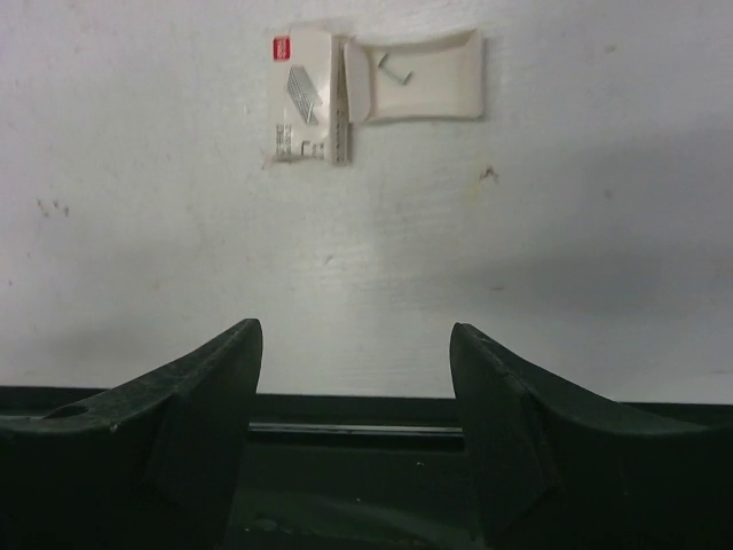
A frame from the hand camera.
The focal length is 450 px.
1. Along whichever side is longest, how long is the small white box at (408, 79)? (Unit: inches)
2.1 in
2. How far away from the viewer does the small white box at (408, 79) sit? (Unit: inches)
7.1 in
